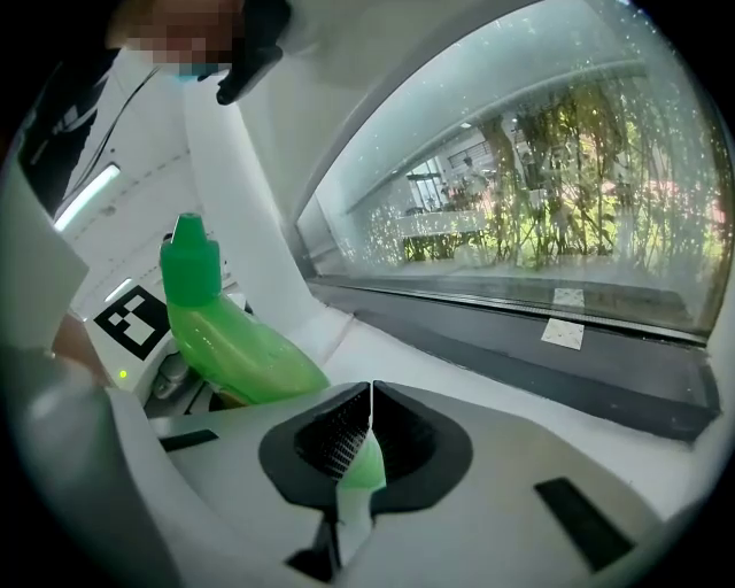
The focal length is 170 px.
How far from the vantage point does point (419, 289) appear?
0.361 meters

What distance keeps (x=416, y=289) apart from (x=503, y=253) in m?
0.185

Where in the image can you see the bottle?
(236,343)

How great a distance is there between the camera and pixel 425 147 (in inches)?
9.96

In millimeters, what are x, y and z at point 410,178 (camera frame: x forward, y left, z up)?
(319, -87, 240)

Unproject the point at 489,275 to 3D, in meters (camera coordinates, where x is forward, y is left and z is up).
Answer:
(0.271, -0.214, 0.033)

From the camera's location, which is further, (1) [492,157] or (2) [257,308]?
(2) [257,308]

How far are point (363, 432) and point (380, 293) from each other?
0.370 metres

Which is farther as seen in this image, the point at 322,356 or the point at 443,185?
the point at 322,356

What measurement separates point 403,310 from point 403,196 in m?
0.255

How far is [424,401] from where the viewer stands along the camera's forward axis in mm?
74

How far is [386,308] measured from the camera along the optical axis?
0.359 m

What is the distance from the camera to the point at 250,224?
0.503 m

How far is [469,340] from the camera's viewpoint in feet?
0.597

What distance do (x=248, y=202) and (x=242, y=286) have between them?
29.1 centimetres

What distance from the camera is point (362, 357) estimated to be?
12.36 inches

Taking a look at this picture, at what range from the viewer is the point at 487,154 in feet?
0.598

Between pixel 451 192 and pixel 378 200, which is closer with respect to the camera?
pixel 451 192
